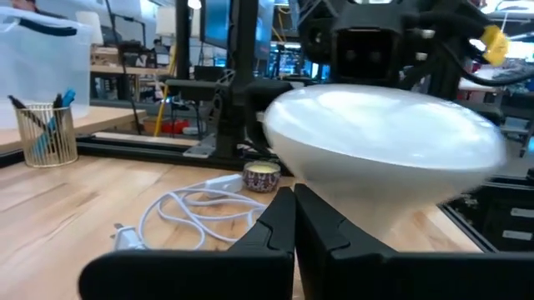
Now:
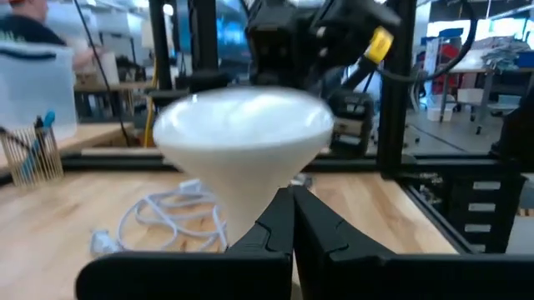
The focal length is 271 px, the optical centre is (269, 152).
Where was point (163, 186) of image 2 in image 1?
[185, 181]
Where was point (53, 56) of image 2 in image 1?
[74, 32]
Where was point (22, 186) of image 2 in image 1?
[34, 166]
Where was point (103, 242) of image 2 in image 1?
[129, 240]
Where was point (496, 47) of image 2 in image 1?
[508, 69]
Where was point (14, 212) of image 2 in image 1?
[27, 194]
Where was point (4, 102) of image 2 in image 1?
[19, 76]
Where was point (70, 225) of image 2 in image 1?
[88, 215]
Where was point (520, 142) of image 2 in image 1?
out of view
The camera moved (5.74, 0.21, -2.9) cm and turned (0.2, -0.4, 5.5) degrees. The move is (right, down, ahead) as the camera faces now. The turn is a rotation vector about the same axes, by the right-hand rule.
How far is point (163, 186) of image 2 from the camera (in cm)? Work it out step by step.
Match in image 1: (185, 181)
Lens distortion: small
Without the rotation = (185, 181) rotated by (-0.2, 0.4, -5.5) degrees = (190, 190)
Disparity in x = 190 − 163 = 27 px
Pixels from centre = 190 − 269 = -79 px
Depth = (focal length × move right − pixels from centre × move ahead) ÷ disparity = (271 × 5.74 − (-79) × (-2.9)) ÷ 27 = (1555.54 − 229.1) ÷ 27 = 1326.44 ÷ 27 = 49.1 cm
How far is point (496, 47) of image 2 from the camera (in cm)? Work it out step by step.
Match in image 1: (508, 69)
Lens distortion: small
Without the rotation = (508, 69) rotated by (-0.2, 0.4, -5.5) degrees = (502, 47)
Disparity in x = 502 − 496 = 6 px, too small to triangulate
Depth ≈ 340.2 cm
